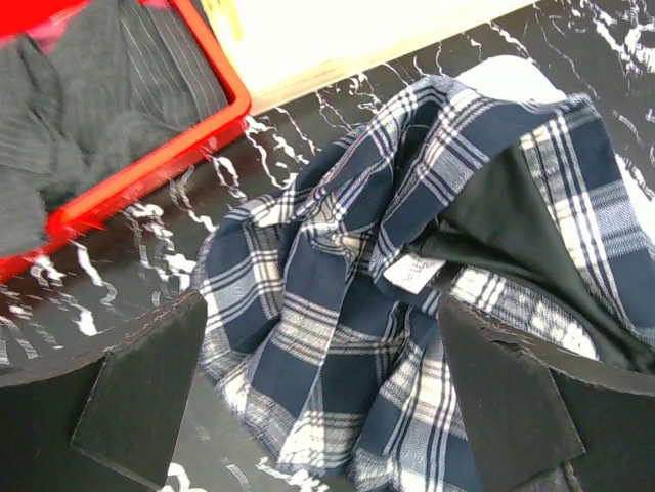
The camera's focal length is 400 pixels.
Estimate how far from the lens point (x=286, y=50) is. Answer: 0.482 m
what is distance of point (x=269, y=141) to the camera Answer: 0.476 m
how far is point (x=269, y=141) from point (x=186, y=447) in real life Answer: 0.357 m
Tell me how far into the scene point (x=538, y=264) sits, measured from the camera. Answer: 0.233 m
